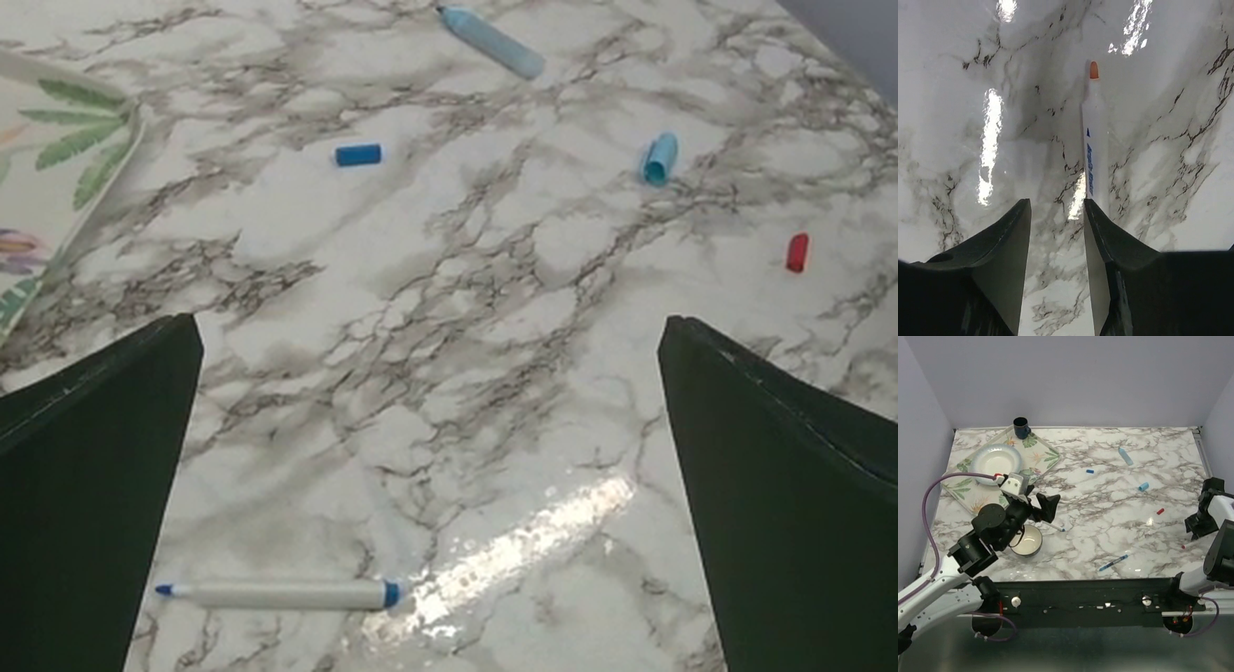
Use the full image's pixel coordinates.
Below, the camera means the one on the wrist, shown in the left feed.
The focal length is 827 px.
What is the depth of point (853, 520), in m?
0.077
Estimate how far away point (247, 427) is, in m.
0.439
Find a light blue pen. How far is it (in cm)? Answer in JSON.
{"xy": [491, 42], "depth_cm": 67.2}
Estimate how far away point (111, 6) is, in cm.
61.8
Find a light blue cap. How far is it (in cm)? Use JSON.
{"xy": [659, 158], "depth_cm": 61.1}
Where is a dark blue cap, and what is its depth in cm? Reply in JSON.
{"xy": [357, 154], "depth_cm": 57.0}
